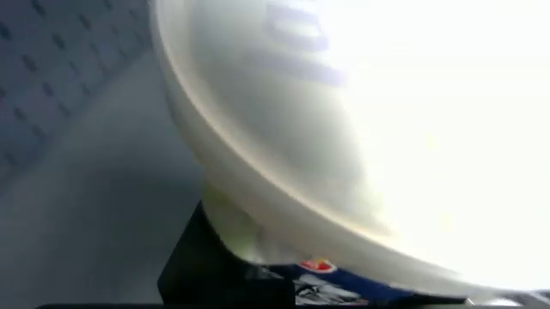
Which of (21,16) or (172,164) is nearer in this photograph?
(21,16)

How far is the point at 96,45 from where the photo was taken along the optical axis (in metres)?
0.234

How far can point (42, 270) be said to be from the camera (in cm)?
18.7

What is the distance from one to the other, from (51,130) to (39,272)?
0.350 ft

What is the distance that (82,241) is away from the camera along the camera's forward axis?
0.199 metres

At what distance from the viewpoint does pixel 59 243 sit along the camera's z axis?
196 mm

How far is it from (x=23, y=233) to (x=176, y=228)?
0.101 m

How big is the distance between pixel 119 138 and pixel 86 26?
9.1cm

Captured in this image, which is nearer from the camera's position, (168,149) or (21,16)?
(21,16)

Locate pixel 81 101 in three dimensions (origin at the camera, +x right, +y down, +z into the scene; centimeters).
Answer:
(-16.6, -5.1, 24.0)

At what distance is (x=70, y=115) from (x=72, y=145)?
28 millimetres

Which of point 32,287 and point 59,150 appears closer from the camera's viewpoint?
point 32,287

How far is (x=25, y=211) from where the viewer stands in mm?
199

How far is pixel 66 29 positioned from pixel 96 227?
146 millimetres

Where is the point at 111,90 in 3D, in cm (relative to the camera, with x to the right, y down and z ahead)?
(-14.9, -6.4, 25.5)

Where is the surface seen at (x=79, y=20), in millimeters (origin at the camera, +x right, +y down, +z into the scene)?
(-147, -107, 210)

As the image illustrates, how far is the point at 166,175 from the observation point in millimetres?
229

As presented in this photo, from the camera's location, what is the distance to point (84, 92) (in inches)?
9.43

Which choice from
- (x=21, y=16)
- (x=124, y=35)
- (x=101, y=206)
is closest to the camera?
(x=21, y=16)

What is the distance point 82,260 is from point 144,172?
74mm

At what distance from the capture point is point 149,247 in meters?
0.205

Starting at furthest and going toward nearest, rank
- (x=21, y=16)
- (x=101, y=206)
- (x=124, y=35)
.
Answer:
(x=124, y=35) → (x=101, y=206) → (x=21, y=16)

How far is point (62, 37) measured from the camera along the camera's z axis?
20.2cm
